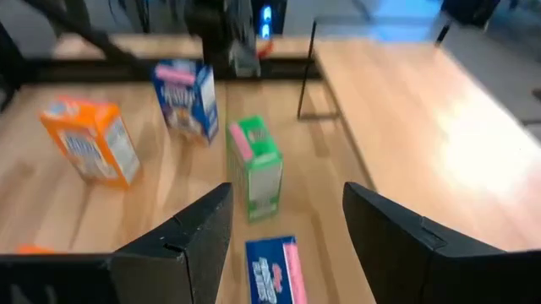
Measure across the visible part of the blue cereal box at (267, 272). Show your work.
Physical span ≈ 3.9 cm
Edge pixels: (249, 274), (300, 269)
Apparent span = sqrt((300 - 249)^2 + (274 - 269)^2) = 51 px
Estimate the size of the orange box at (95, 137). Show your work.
Physical span ≈ 13.1 cm
Edge pixels: (67, 97), (129, 185)
Apparent span = sqrt((129 - 67)^2 + (185 - 97)^2) = 108 px
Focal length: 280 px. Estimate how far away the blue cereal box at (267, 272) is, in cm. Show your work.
Distance = focal length * physical span / apparent span = 280 * 3.9 / 51 = 21.4 cm
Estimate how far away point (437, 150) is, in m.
0.267
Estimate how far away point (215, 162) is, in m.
0.425
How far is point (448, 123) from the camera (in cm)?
29.4
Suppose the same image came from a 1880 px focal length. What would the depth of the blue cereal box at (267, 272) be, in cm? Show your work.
Distance = focal length * physical span / apparent span = 1880 * 3.9 / 51 = 143.8 cm
